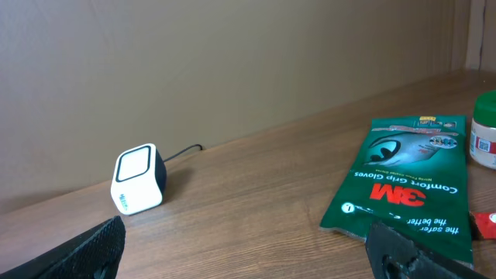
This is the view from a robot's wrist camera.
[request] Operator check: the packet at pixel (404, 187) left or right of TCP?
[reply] Easy: right.
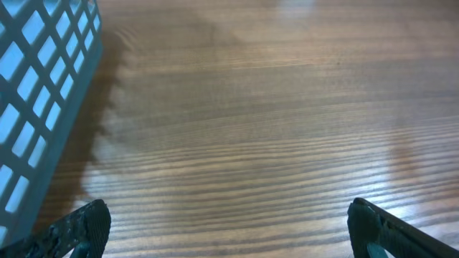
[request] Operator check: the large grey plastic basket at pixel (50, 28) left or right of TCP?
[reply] Easy: left.
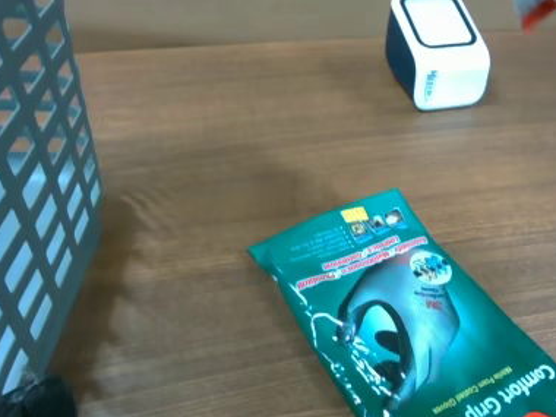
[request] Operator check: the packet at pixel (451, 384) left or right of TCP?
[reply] Easy: right.
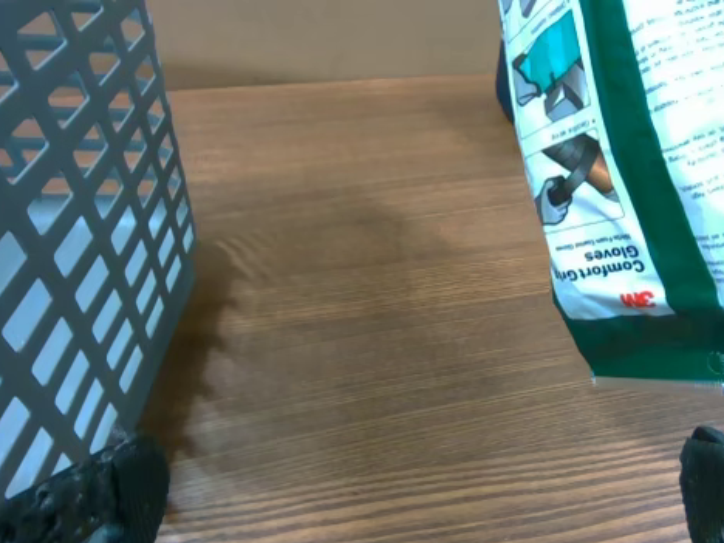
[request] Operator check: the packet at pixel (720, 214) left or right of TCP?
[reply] Easy: right.
